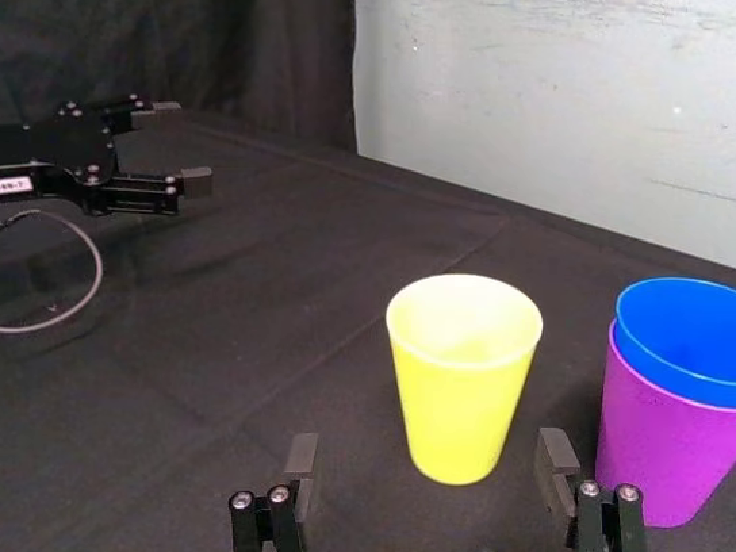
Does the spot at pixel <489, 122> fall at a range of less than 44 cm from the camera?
no

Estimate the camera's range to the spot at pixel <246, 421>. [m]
0.283 m, roughly.

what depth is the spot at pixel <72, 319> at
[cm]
Somewhere near 36.7 cm.

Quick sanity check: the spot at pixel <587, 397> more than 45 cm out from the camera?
no

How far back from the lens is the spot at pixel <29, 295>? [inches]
That's 15.4 in.

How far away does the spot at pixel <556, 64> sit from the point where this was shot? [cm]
Approximately 67.9 cm.

